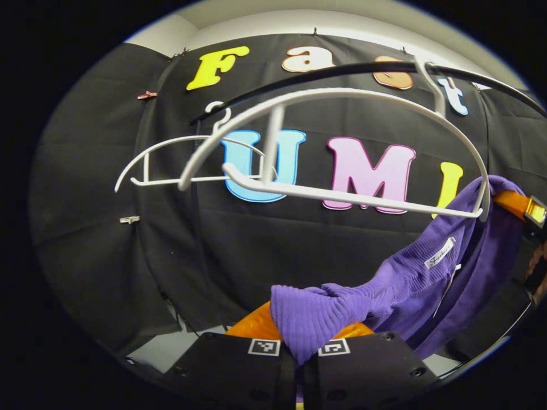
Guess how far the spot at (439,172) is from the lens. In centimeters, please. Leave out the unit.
45.5

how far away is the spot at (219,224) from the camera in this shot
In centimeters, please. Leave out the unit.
71.3

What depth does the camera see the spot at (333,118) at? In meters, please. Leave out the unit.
0.544

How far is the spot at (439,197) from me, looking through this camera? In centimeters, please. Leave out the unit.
47.4

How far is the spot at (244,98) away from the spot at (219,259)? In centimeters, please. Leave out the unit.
71.6

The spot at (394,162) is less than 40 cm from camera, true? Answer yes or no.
no

